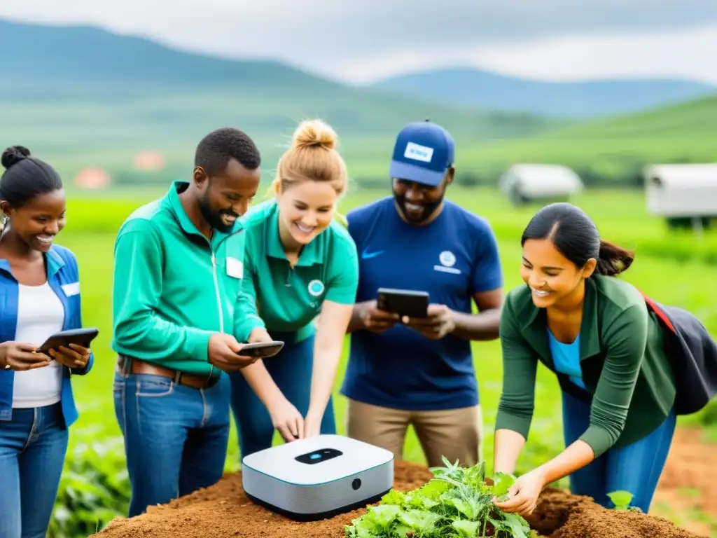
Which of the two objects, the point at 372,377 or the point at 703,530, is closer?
the point at 372,377

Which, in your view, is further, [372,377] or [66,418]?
[372,377]

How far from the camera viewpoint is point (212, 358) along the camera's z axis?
8.62 feet

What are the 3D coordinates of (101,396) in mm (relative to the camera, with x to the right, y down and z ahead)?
(-2489, 1229, 7805)

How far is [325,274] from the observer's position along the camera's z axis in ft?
10.3

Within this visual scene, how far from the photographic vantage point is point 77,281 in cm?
284

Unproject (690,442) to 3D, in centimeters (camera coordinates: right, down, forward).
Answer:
(278, 145, 676)

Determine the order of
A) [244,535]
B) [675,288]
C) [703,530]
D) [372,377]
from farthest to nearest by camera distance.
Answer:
[675,288]
[703,530]
[372,377]
[244,535]

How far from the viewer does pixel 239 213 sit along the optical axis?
2723 mm

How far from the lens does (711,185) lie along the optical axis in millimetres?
16812

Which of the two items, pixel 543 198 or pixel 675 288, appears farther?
pixel 543 198

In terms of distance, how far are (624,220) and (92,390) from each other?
48.1 feet

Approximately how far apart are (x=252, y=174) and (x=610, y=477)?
166 centimetres

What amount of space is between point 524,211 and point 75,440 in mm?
18398

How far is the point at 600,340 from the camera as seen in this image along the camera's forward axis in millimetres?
2637

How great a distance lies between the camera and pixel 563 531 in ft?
8.05

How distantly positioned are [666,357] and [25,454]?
227cm

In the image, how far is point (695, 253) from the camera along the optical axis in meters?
15.7

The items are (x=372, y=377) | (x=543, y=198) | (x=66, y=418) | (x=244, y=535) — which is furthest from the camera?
(x=543, y=198)

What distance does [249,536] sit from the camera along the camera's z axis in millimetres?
2301

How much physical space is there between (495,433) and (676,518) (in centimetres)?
297

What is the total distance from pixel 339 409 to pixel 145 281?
4.84 m

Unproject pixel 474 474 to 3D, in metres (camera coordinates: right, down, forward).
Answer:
(0.33, 0.58, 2.30)
